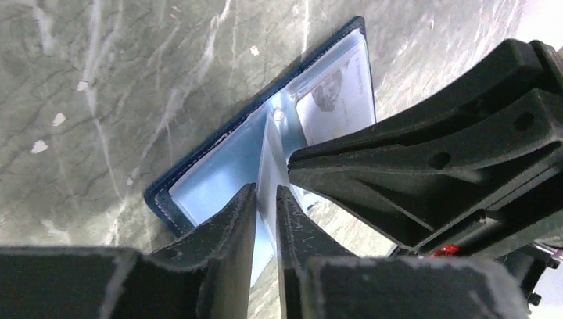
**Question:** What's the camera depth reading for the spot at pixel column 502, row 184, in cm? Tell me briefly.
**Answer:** It's roughly 13.3 centimetres from the lens.

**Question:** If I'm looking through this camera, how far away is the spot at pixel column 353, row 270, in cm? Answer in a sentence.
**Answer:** The spot at pixel column 353, row 270 sits about 3.3 centimetres away.

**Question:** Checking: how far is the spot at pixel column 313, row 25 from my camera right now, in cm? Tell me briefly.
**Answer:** 17.6 centimetres.

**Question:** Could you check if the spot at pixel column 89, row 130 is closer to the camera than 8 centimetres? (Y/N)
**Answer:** N

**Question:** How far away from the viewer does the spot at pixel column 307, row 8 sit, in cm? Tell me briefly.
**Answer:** Looks like 16.8 centimetres.

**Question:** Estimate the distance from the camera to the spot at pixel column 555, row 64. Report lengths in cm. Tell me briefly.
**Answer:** I'd say 13.1 centimetres.

